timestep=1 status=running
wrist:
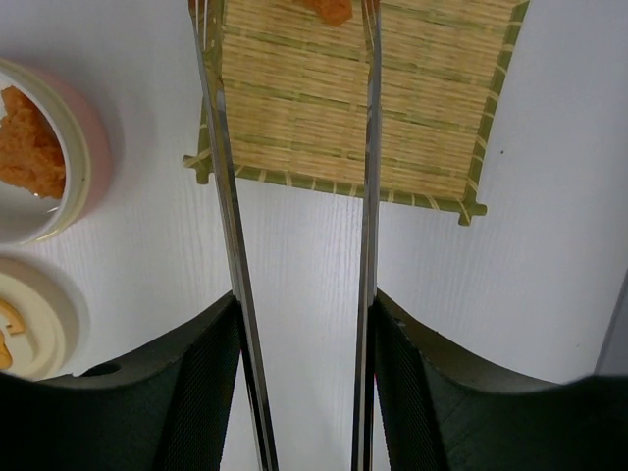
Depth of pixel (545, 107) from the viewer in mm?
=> 296 millimeters
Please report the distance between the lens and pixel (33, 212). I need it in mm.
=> 274 millimeters
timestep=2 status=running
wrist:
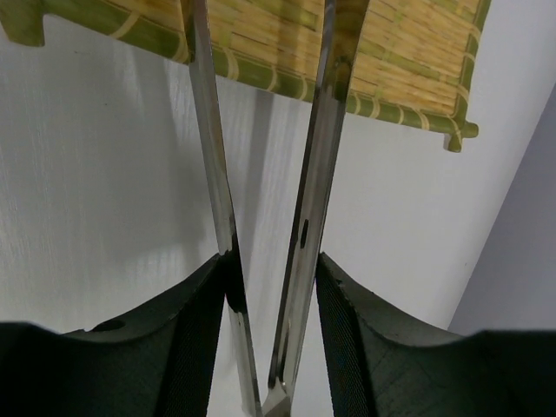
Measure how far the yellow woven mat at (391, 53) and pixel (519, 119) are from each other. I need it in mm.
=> 190 millimeters
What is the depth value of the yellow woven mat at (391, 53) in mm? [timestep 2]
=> 162 millimeters
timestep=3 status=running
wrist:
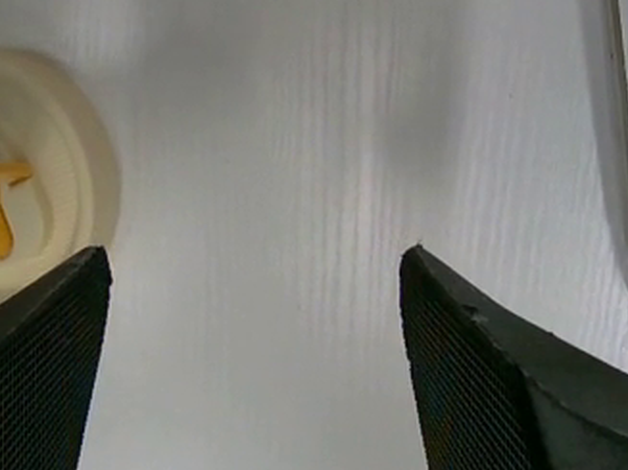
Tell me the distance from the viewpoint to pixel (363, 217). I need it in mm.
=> 286 millimeters
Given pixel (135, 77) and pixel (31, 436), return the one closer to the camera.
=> pixel (31, 436)
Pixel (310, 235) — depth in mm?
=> 293 millimeters
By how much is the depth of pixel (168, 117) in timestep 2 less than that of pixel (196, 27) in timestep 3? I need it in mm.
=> 157 millimeters
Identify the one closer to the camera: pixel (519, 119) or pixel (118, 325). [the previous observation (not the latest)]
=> pixel (118, 325)
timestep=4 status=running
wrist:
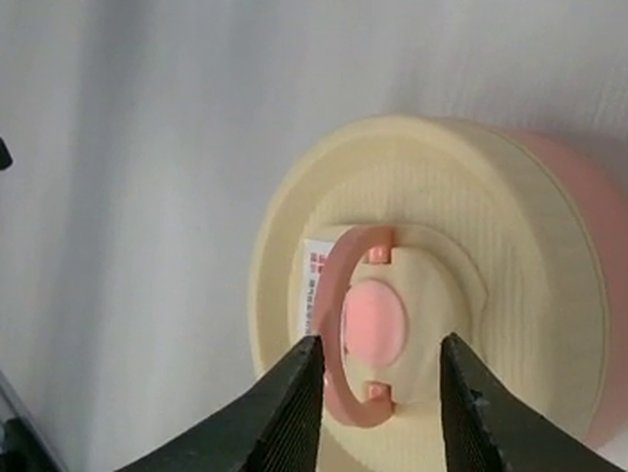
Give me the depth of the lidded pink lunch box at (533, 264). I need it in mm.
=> 157 millimeters
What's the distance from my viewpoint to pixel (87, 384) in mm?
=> 519 millimeters
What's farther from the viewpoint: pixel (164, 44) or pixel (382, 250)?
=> pixel (164, 44)
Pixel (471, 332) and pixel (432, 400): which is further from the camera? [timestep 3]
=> pixel (432, 400)
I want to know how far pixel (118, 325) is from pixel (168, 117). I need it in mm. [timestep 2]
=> 81 millimeters
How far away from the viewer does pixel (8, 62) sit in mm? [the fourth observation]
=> 620 millimeters
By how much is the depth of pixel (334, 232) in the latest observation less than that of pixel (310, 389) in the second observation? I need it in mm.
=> 66 millimeters
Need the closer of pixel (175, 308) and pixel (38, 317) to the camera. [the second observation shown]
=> pixel (175, 308)
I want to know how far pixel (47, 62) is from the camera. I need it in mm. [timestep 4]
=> 550 millimeters
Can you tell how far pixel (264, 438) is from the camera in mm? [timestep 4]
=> 91 millimeters
